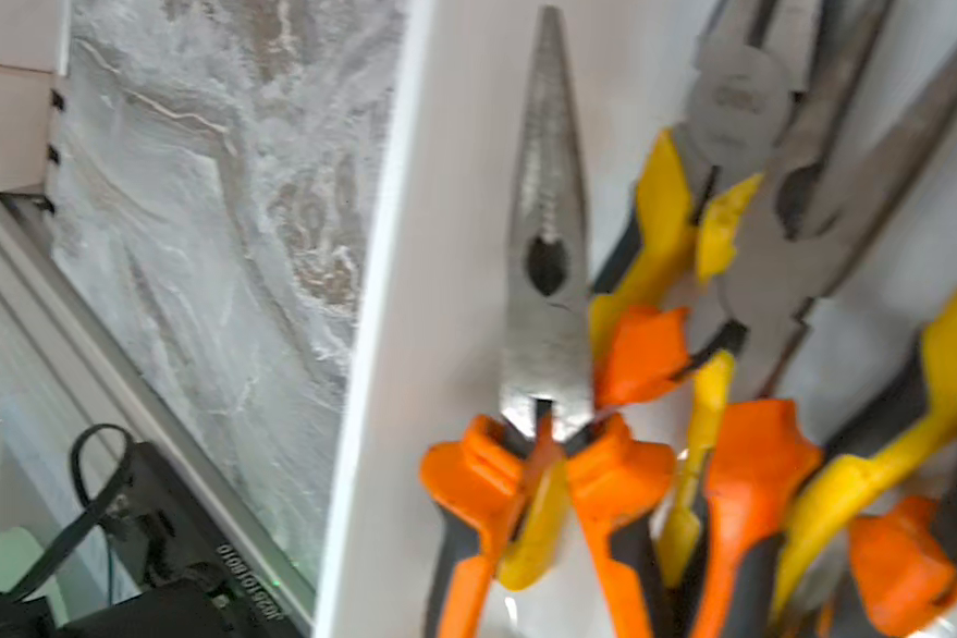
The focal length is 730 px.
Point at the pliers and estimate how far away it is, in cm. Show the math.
Location: (756, 48)
Opposite edges: (693, 83), (786, 127)
Size in the image = √((786 − 693)² + (127 − 83)²) = 103 px
True size ≈ 2.0 cm
Depth = focal length × true size / size in the image = 730 × 2.0 / 103 = 14.2 cm
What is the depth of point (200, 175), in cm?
29.2
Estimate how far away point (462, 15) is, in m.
0.131
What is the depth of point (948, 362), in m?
0.125
